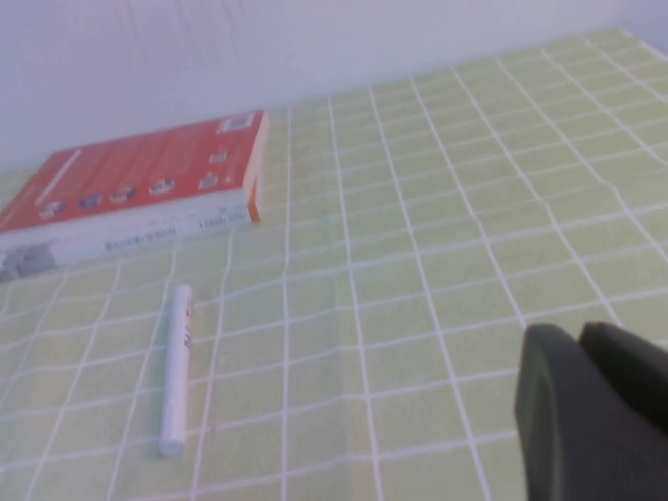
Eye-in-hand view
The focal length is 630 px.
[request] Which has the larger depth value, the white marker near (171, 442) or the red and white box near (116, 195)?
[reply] The red and white box.
